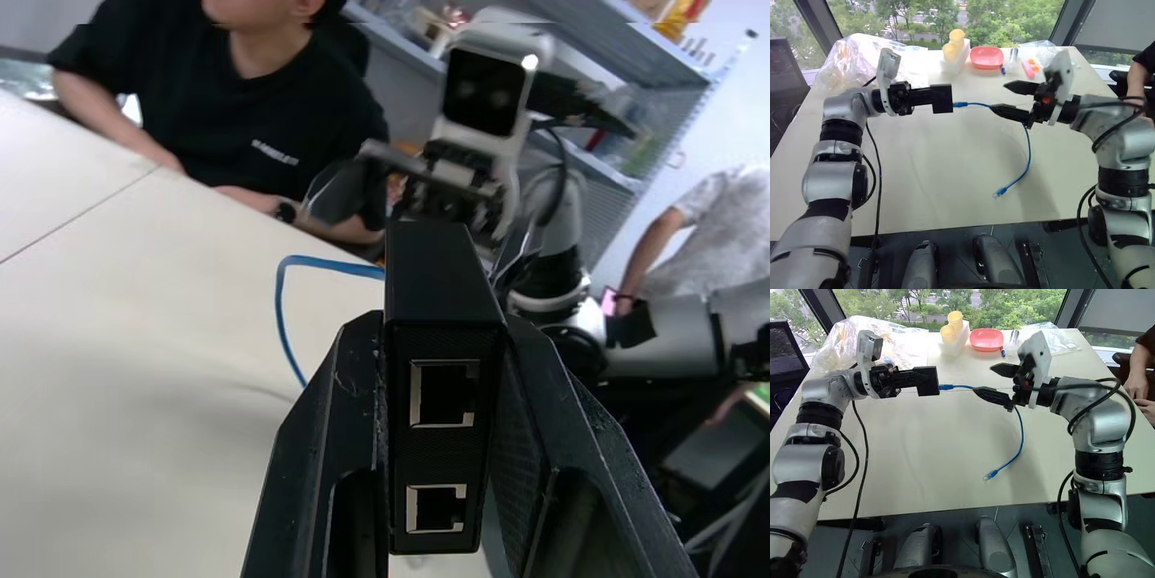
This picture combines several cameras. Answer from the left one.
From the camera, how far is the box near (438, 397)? Approx. 7.9 cm.
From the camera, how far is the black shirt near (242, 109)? Approx. 85.2 cm.
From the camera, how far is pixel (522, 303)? Approx. 34.8 cm.
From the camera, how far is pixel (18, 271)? Approx. 31.5 cm.
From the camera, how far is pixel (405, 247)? Approx. 10.5 cm.
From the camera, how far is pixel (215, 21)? Approx. 80.4 cm.
